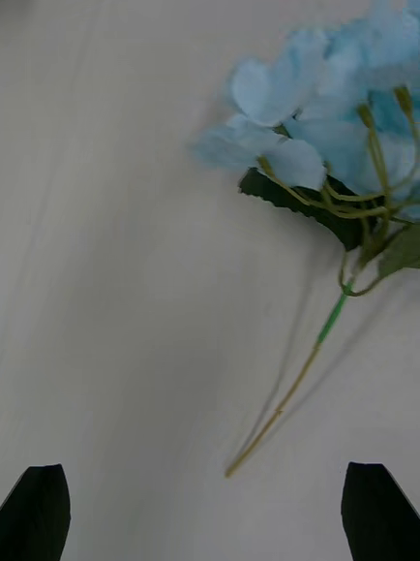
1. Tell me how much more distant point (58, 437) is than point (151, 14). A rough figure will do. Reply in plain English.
Point (58, 437) is farther from the camera than point (151, 14) by 7 centimeters.
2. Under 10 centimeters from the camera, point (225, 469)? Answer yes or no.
No.
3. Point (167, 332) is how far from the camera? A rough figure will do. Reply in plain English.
Looking through the camera, point (167, 332) is about 26 centimeters away.
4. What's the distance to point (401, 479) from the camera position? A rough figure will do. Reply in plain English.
The depth of point (401, 479) is 23 centimeters.
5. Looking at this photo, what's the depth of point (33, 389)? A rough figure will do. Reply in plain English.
In this image, the depth of point (33, 389) is roughly 30 centimeters.
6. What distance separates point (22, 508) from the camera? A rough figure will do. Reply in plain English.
From the lens, point (22, 508) is about 9 centimeters away.
